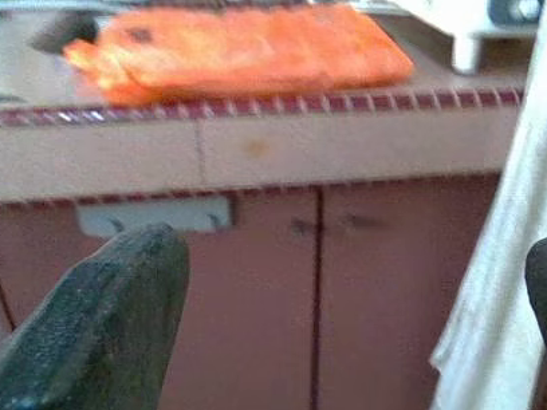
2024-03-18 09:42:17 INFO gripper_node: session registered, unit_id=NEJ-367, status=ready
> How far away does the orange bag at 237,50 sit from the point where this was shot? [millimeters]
444 mm
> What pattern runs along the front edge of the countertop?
A row of small, dark red tiles
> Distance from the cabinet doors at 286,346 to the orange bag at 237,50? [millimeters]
372 mm
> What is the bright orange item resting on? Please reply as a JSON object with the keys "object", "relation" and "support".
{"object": "bright orange item", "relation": "on", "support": "countertop"}
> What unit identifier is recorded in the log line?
The recorded unit identifier is NEJ-367.
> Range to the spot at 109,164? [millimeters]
458 mm
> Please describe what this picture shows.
The picture shows a somewhat blurry view of a counter with an orange item on top, reddish-brown cabinet doors beneath it, a white hanging material on the right, and dark gripper fingers in the foreground.
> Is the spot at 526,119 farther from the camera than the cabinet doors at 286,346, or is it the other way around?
the cabinet doors at 286,346
